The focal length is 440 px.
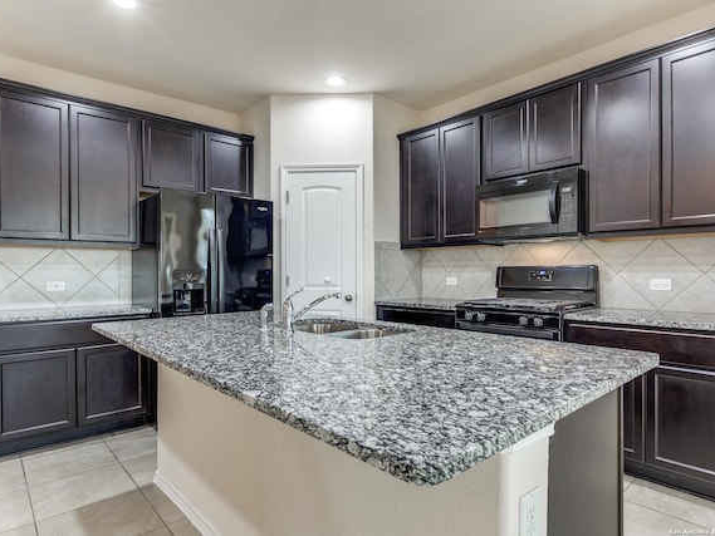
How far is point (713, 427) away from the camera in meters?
2.02

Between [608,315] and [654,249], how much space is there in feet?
2.05

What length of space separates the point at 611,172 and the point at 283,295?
8.58 ft

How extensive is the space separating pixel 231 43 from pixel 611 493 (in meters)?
3.15

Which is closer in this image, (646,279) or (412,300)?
(646,279)

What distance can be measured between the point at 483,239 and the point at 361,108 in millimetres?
1557

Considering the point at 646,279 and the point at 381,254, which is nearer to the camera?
the point at 646,279

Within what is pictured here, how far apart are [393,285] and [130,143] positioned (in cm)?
239

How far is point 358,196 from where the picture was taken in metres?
3.77

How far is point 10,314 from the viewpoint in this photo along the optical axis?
2.91 m

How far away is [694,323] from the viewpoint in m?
2.08

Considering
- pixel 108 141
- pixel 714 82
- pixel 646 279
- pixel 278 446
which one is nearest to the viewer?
pixel 278 446

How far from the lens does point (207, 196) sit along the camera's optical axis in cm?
337

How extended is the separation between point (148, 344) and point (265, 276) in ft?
6.74

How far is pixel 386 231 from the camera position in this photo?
3.94 m

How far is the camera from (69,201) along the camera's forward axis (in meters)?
3.16

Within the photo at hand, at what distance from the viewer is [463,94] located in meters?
3.83

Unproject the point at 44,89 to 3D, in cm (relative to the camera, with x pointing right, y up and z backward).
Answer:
(-209, 120, -304)

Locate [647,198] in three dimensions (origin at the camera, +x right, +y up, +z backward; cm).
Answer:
(167, 40, -247)

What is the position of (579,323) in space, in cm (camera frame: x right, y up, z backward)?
(128, -32, -249)

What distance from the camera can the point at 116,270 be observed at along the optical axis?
3.60 metres

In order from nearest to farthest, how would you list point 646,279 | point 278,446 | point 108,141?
point 278,446 < point 646,279 < point 108,141

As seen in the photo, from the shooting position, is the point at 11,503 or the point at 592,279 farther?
the point at 592,279
